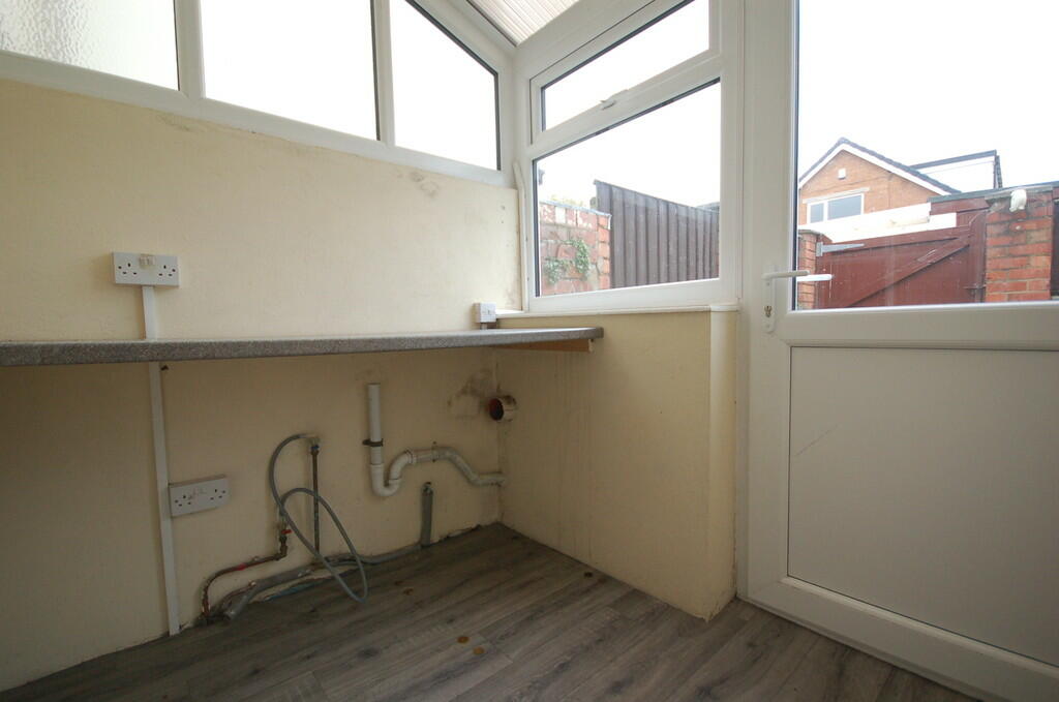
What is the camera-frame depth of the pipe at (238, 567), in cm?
148.3
